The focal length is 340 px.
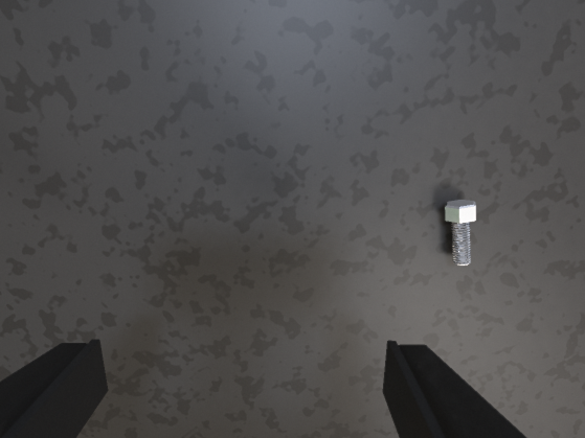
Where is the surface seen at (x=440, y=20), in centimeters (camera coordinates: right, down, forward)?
(4.7, -6.3, 10.9)

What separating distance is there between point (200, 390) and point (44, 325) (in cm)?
6.8

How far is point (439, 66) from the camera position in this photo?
11.3cm

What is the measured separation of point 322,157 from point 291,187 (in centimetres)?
1.5

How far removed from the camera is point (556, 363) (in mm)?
148

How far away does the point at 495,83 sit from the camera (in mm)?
115

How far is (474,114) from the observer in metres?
0.12

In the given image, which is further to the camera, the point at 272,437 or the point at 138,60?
the point at 272,437

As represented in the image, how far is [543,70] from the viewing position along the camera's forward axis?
115mm

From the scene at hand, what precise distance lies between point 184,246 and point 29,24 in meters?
0.09

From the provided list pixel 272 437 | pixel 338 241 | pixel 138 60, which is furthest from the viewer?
pixel 272 437

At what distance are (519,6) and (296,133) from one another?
80 millimetres

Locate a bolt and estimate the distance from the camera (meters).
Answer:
(460, 228), 0.121 meters

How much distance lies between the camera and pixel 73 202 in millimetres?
119

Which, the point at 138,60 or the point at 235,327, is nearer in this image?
the point at 138,60

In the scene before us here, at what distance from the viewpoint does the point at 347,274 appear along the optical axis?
13.2cm

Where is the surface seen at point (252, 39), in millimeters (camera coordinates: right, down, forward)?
(-13, -58, 108)

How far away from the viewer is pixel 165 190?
11.9 centimetres
